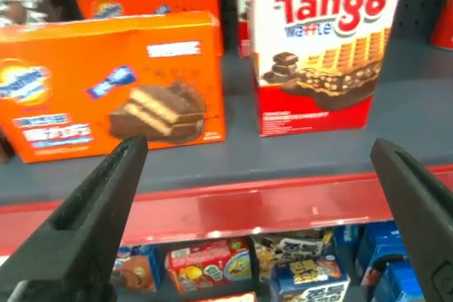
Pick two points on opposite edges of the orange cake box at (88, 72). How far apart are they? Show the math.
True span ≈ 10.3 cm
Edge pixels: (83, 21), (97, 155)
Span in pixels = √((97 − 83)² + (155 − 21)²) = 135 px
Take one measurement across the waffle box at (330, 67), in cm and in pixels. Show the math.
True span ≈ 10.1 cm
Edge pixels: (254, 67), (381, 67)
Span in pixels = 381 − 254 = 127 px
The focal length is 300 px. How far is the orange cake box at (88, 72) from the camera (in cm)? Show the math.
Distance = focal length × true span / span in pixels = 300 × 10.3 / 135 = 22.9 cm
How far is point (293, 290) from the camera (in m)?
0.410
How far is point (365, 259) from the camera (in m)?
0.515
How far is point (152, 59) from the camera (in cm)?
20.4
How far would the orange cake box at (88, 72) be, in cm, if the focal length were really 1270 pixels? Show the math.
Distance = focal length × true span / span in pixels = 1270 × 10.3 / 135 = 96.9 cm
